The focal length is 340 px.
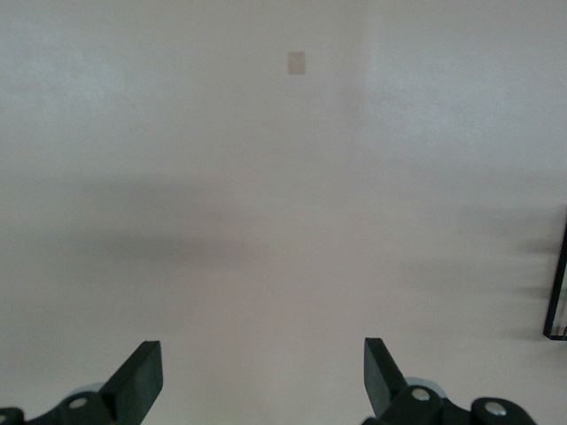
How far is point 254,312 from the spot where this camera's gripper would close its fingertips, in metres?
0.398

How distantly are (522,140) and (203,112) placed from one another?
0.461 m

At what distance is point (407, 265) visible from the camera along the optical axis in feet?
1.758

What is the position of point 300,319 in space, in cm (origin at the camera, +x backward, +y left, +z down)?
(-55.4, -2.3, 16.6)

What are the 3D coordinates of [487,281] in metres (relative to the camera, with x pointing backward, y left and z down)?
(-0.544, -0.322, 0.103)

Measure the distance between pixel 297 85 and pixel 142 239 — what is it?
0.322m

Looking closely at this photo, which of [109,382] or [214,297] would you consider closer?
[109,382]

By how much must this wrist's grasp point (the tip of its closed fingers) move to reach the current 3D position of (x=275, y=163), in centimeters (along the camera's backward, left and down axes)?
(-33.3, 0.6, -13.9)

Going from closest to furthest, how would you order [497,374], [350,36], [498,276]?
[350,36] < [498,276] < [497,374]

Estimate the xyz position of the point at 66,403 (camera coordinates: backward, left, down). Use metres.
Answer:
(-0.103, 0.066, 0.057)

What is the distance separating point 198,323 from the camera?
21.77 inches

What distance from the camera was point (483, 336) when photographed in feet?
1.860

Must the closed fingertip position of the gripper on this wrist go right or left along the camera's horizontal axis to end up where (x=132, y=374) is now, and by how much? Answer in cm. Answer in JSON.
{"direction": "left", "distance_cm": 4.5}

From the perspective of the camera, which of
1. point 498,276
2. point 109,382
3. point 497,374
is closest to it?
point 109,382

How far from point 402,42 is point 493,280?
0.389m

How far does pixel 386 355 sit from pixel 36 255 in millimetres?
575

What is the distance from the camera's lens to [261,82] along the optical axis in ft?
1.548

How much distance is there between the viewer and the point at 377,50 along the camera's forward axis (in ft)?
1.525

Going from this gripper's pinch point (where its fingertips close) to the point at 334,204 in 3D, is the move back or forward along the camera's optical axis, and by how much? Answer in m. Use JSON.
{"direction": "forward", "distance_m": 0.348}

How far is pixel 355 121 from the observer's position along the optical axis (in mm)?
485

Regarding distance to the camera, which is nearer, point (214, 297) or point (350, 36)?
point (350, 36)

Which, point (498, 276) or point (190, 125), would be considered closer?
point (190, 125)

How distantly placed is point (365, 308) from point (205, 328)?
26.0 centimetres

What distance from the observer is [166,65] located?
18.29 inches

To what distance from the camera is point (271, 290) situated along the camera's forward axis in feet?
1.778

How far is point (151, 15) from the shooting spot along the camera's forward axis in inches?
17.74

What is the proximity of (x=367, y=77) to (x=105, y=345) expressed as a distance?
1.907 ft
